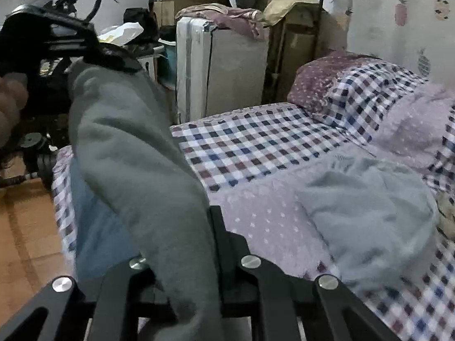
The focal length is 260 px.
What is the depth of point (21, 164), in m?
1.33
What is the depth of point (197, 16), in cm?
113.2
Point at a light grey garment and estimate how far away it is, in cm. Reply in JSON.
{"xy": [373, 210], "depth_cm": 35.2}
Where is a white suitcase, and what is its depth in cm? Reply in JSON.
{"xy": [220, 77], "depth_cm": 122.0}
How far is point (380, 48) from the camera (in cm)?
100.4
